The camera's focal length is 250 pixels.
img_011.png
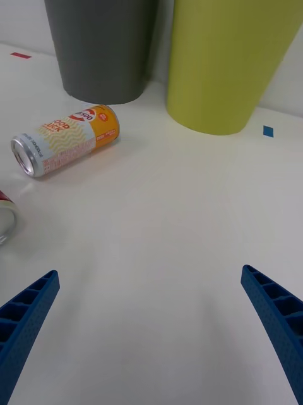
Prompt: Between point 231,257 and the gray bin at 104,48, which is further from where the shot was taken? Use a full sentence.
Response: Comparing the gray bin at 104,48 with point 231,257, the object at greater depth is the gray bin at 104,48.

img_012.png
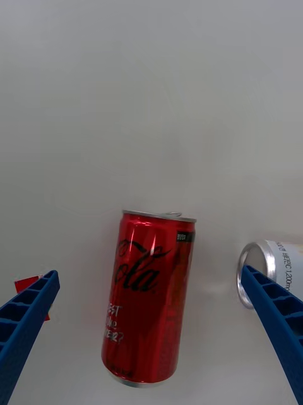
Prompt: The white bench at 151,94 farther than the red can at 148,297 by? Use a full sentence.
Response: The difference in camera distance, the white bench at 151,94 minus the red can at 148,297, is 5.6 cm.

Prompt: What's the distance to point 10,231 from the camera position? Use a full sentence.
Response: The camera is separated from point 10,231 by 19.4 cm.

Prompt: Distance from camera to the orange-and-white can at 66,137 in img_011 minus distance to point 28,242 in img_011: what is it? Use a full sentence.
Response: The orange-and-white can at 66,137 in img_011 sits deeper in the scene than point 28,242 in img_011, by 4.9 cm.

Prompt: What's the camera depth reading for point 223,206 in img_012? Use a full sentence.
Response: Along the camera's viewing axis, point 223,206 in img_012 is 20.5 cm out.

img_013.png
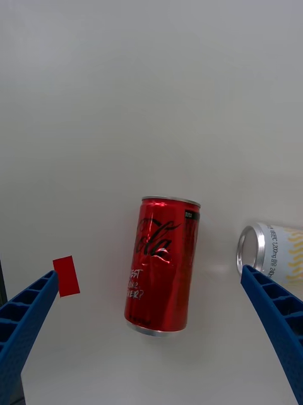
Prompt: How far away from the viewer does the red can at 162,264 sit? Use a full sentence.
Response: In this image, the depth of the red can at 162,264 is roughly 18.8 cm.

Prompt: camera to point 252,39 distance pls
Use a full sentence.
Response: From the viewpoint of this photo, point 252,39 is 27.4 cm away.

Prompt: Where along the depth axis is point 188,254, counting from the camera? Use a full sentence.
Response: Along the camera's viewing axis, point 188,254 is 19.6 cm out.

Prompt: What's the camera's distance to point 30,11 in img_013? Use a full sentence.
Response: Measured from the camera, point 30,11 in img_013 is 27.3 cm away.

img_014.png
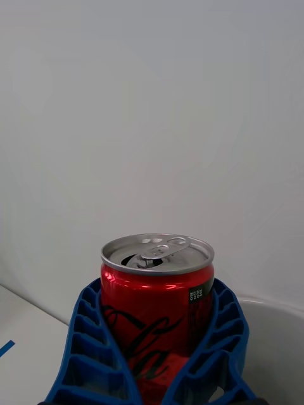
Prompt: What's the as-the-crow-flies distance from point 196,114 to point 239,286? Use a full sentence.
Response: A straight line from point 196,114 to point 239,286 would be 15.6 cm long.

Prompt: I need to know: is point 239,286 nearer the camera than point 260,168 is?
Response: no

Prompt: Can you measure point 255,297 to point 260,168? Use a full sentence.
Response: The straight-line distance between point 255,297 and point 260,168 is 12.1 cm.

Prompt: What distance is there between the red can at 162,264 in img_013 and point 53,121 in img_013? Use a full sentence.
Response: The Euclidean distance from the red can at 162,264 in img_013 to point 53,121 in img_013 measures 18.5 cm.

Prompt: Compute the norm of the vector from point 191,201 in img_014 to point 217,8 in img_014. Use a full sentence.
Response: Point 217,8 in img_014 lies at a distance from point 191,201 in img_014 of about 13.3 cm.

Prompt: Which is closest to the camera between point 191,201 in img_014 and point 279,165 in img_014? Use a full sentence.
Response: Looking at point 191,201 in img_014 and point 279,165 in img_014, what sits nearer the lens is point 279,165 in img_014.

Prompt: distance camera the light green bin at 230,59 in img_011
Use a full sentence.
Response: The distance from the camera to the light green bin at 230,59 in img_011 comes out to 33.7 cm.

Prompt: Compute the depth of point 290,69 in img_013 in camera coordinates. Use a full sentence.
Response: Measured from the camera, point 290,69 in img_013 is 27.1 cm away.

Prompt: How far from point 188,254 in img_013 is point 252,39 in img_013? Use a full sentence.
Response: The distance from point 252,39 in img_013 to point 188,254 in img_013 is 25.2 cm.

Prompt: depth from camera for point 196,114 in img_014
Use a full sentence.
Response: From the lens, point 196,114 in img_014 is about 18.3 cm away.

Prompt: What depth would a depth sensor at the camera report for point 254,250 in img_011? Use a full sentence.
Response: The camera is separated from point 254,250 in img_011 by 27.4 cm.

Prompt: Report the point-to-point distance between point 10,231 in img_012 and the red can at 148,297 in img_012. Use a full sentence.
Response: Measured in 3D, the distance from point 10,231 in img_012 to the red can at 148,297 in img_012 is 12.4 cm.

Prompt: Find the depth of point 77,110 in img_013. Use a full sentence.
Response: The camera sees point 77,110 in img_013 at a depth of 25.8 cm.

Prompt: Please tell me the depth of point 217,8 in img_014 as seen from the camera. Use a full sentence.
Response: The z-distance from the camera to point 217,8 in img_014 is 15.0 cm.

